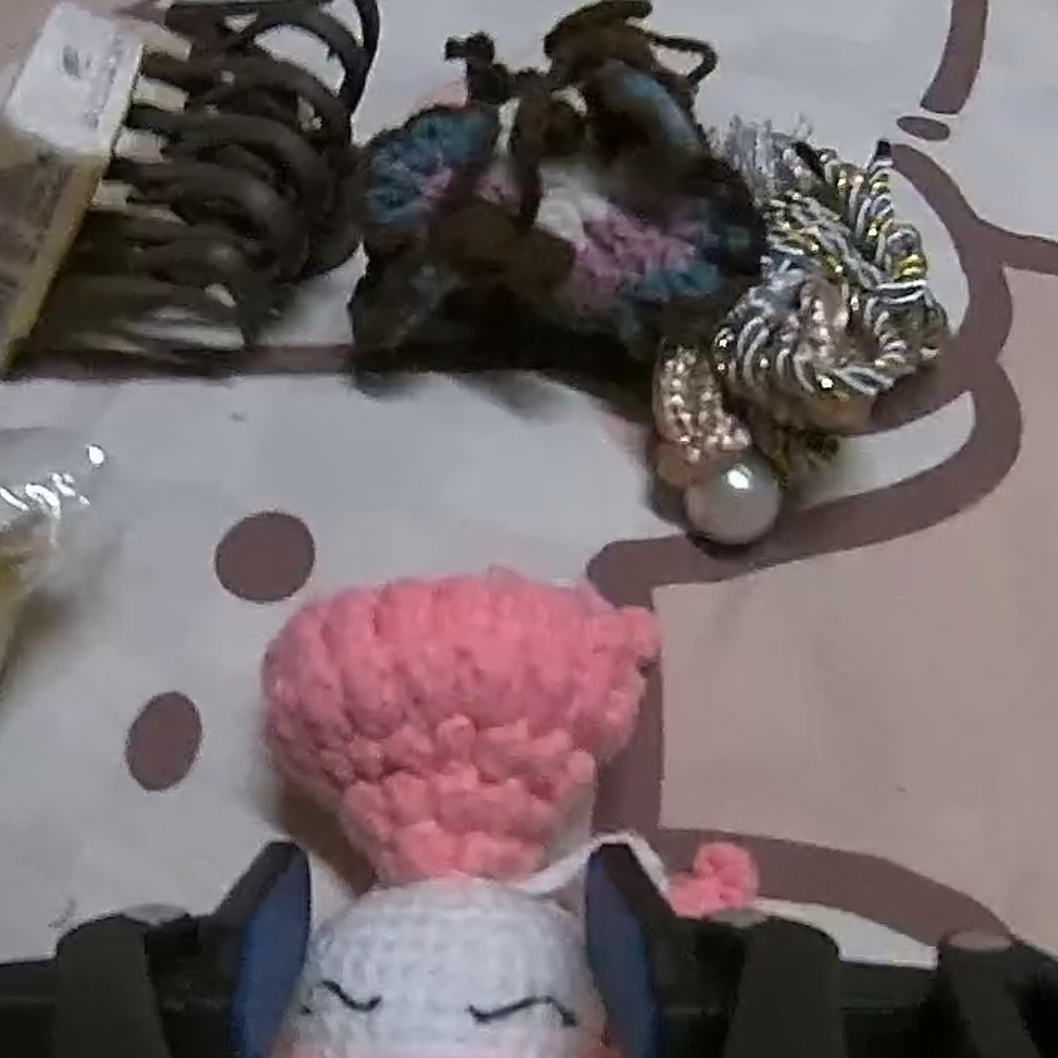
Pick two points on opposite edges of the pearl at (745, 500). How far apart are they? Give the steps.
Physical size ≈ 1.9 cm
Edge pixels: (694, 529), (778, 483)
Size in pixels = √((778 - 694)² + (529 - 483)²) = 96 px
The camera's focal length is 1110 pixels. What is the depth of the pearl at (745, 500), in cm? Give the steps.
Distance from the camera = focal length × physical size / size in pixels = 1110 × 1.9 / 96 = 22.0 cm
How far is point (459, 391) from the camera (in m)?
0.24
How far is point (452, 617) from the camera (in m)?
0.14
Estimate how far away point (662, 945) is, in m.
0.10
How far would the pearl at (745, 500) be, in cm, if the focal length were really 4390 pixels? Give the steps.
Distance from the camera = focal length × physical size / size in pixels = 4390 × 1.9 / 96 = 86.9 cm
